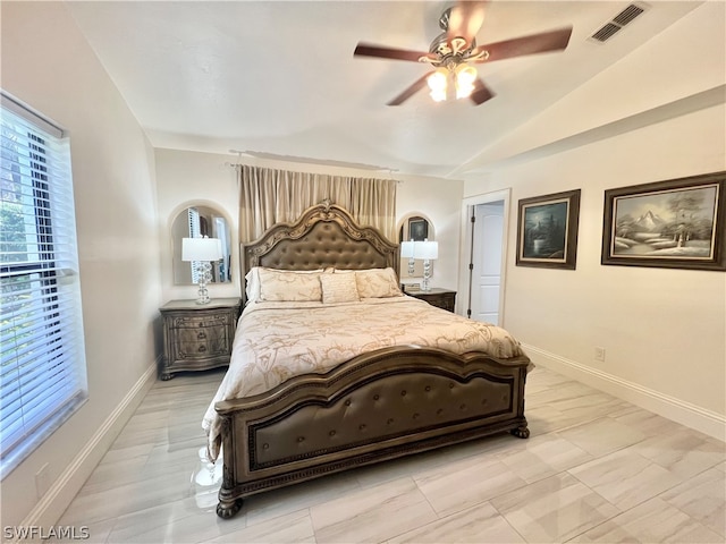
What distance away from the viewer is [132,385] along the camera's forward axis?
2.62m

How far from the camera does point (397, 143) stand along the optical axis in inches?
146

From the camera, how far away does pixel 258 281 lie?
346cm

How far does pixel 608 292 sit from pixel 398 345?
8.07 feet

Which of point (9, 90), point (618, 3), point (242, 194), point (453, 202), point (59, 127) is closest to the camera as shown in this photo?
point (9, 90)

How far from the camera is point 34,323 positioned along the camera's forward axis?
5.02 feet

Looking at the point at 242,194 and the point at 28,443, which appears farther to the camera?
the point at 242,194

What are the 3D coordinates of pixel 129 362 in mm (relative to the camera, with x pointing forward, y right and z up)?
(2588, -1971, -762)

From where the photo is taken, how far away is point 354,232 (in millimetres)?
4168

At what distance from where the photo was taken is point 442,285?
4977mm

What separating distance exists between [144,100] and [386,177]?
2917mm

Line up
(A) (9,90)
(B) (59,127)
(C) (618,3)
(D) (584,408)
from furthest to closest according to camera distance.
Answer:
(D) (584,408)
(C) (618,3)
(B) (59,127)
(A) (9,90)

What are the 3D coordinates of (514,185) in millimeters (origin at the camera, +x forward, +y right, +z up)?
(4062, 2010, 1152)

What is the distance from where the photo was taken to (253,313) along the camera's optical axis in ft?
9.30

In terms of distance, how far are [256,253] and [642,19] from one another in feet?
13.3

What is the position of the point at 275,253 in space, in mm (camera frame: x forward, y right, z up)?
(3865, -1110, 236)

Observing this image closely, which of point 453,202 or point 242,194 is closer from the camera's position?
point 242,194

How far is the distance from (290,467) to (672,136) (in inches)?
150

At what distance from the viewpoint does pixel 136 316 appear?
2789mm

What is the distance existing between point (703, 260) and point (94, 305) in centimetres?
446

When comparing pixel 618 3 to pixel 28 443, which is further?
pixel 618 3

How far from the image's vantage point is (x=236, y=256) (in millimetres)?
3877

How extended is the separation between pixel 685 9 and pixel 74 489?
196 inches
